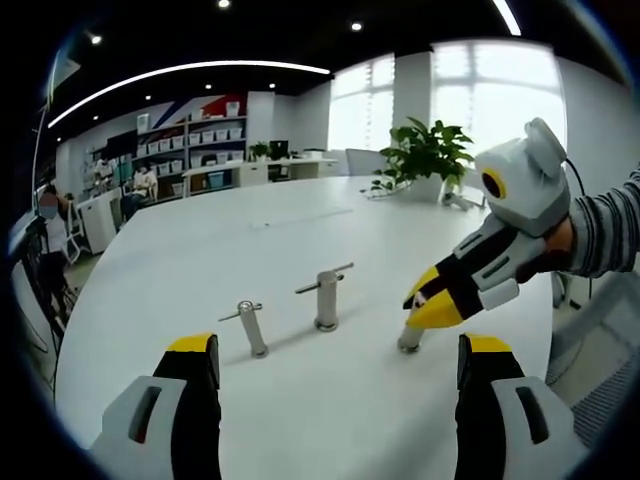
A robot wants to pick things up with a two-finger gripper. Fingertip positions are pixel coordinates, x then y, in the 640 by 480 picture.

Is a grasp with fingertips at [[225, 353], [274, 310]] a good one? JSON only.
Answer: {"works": true}

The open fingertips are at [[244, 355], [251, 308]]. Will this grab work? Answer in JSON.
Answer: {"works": true}

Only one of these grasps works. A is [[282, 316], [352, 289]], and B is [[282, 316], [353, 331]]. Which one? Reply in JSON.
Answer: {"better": "A", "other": "misses"}

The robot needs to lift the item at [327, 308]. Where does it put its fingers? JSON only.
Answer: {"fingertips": [[294, 295], [357, 307]]}

